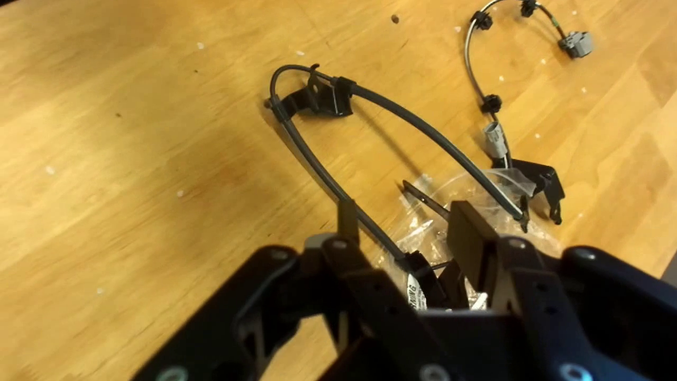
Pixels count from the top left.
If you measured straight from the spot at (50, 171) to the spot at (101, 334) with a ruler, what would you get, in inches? ~4.6 in
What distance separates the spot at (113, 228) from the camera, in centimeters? The depth is 27.3 cm.
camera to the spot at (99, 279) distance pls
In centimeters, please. Roughly 26.6 cm from the viewpoint.
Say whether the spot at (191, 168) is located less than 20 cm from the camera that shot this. no
